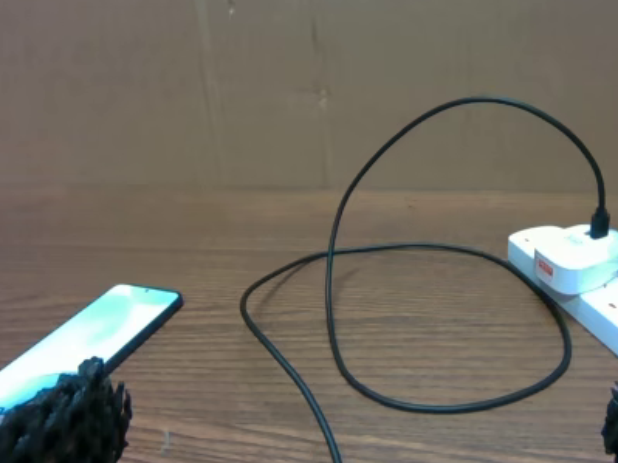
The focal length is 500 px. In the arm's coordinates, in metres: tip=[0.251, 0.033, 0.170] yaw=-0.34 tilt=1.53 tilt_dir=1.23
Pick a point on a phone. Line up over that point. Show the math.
Phone: pixel (110, 329)
Going straight down, the gripper lands: below the image
Gap right in the image ~ -0.225 m
Gap up in the image ~ 0.245 m
Image right, in the arm's axes = (cos(yaw), sin(yaw)) = (cos(-0.34), sin(-0.34)) = (0.943, -0.333)
Image up, in the arm's axes = (-sin(yaw), cos(yaw)) = (0.333, 0.943)
Move = gap right * image right + gap up * image up = -0.225 * (0.943, -0.333) + 0.245 * (0.333, 0.943) = (-0.131, 0.306) m
New position = tip + move = (0.251, 0.033) + (-0.131, 0.306) = (0.120, 0.339) m
Length of the move = sqrt((-0.131)**2 + 0.306**2) = 0.333 m
Already lined up (within 0.02 m)? 0.333 >= 0.02, so no
